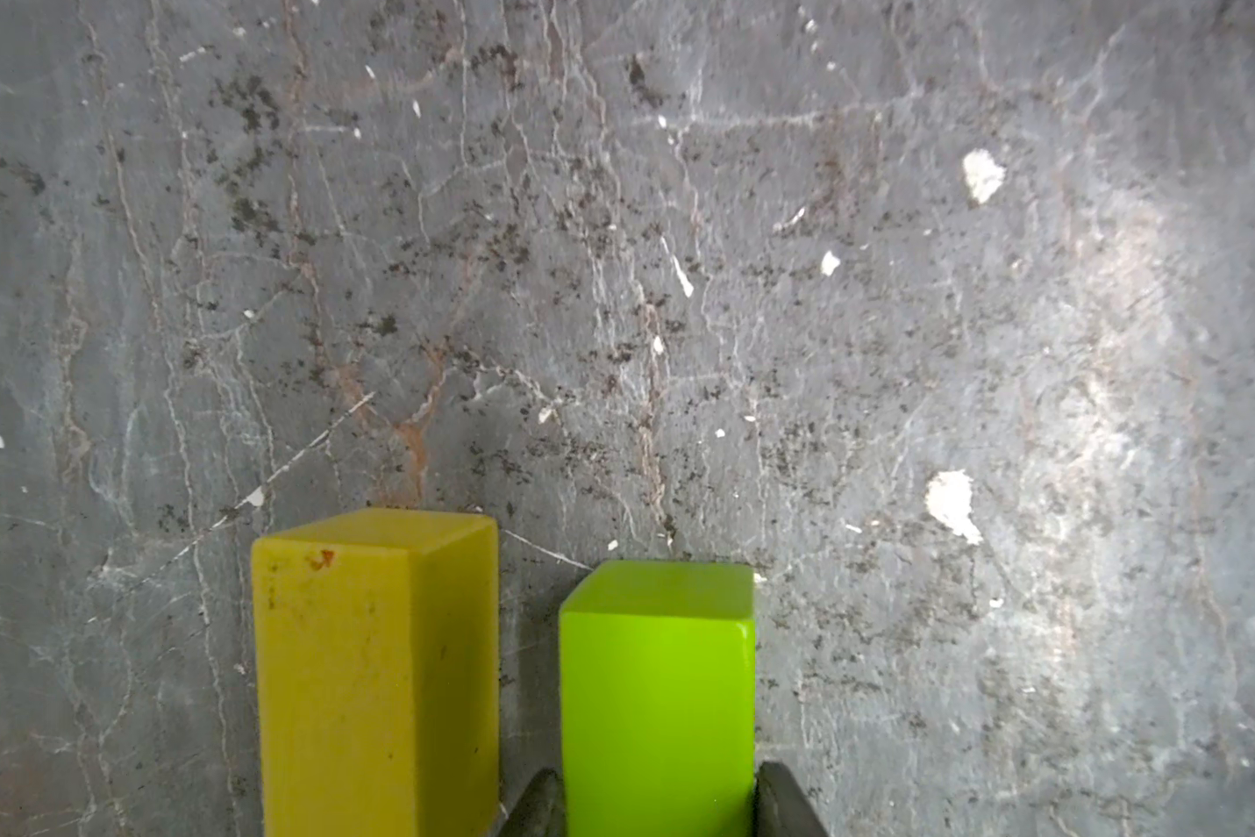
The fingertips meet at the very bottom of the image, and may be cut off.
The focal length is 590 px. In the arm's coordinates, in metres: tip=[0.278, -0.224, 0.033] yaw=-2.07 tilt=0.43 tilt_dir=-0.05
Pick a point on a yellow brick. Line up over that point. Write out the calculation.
Yellow brick: pixel (374, 711)
Where the gripper would land: (658, 807)
Offset right in the image ≈ -0.042 m
Offset up in the image ≈ 0.017 m
Image right, in the arm's axes = (cos(yaw), sin(yaw)) = (cos(-2.07), sin(-2.07)) = (-0.479, -0.878)
Image up, in the arm's axes = (-sin(yaw), cos(yaw)) = (0.878, -0.479)
Move = offset right × image right + offset up × image up = -0.042 × (-0.479, -0.878) + 0.017 × (0.878, -0.479) = (0.035, 0.029) m
Target = tip + move = (0.278, -0.224) + (0.035, 0.029) = (0.313, -0.195) m
Distance to move = √(0.035² + 0.029²) = 0.045 m
Already lined up (within 0.02 m)? 0.045 ≥ 0.02, so no
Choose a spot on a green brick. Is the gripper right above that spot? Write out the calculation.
Green brick: pixel (656, 683)
Where the gripper would land: (658, 807)
Offset right in the image ≈ 0.001 m
Offset up in the image ≈ 0.025 m
Image right, in the arm's axes = (cos(yaw), sin(yaw)) = (cos(-2.07), sin(-2.07)) = (-0.479, -0.878)
Image up, in the arm's axes = (-sin(yaw), cos(yaw)) = (0.878, -0.479)
Move = offset right × image right + offset up × image up = 0.001 × (-0.479, -0.878) + 0.025 × (0.878, -0.479) = (0.021, -0.013) m
Target = tip + move = (0.278, -0.224) + (0.021, -0.013) = (0.299, -0.237) m
Distance to move = √(0.021² + (-0.013)²) = 0.025 m
Lined up (within 0.02 m)? 0.025 ≥ 0.02, so no
